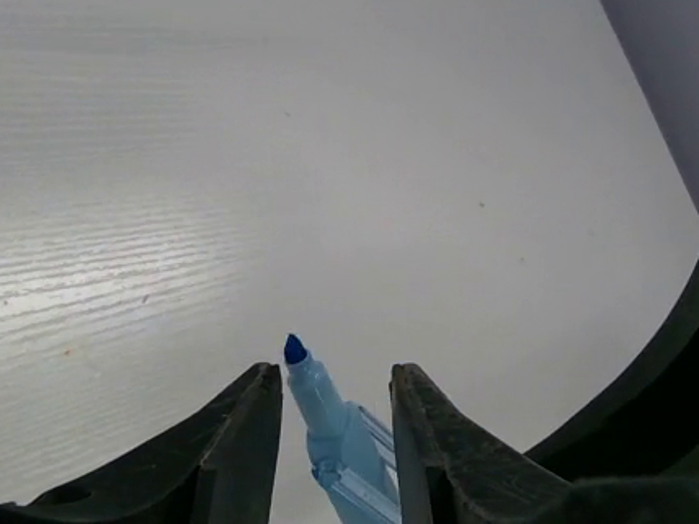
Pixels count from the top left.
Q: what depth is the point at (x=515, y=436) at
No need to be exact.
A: approx. 0.34 meters
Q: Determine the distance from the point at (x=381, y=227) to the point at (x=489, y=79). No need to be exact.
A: approx. 0.18 meters
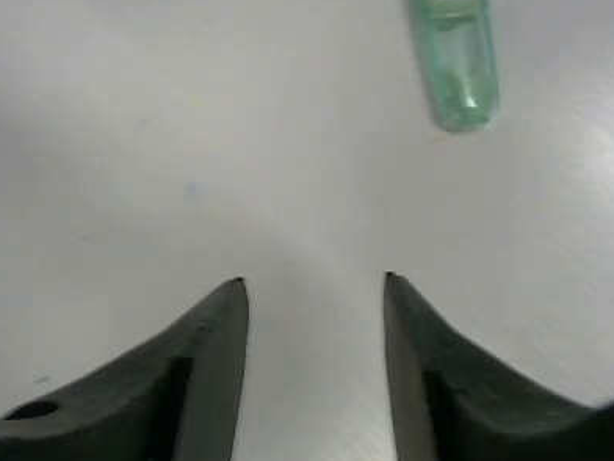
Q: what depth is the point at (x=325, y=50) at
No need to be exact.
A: approx. 0.24 meters
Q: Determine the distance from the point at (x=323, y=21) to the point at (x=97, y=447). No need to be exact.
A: approx. 0.20 meters
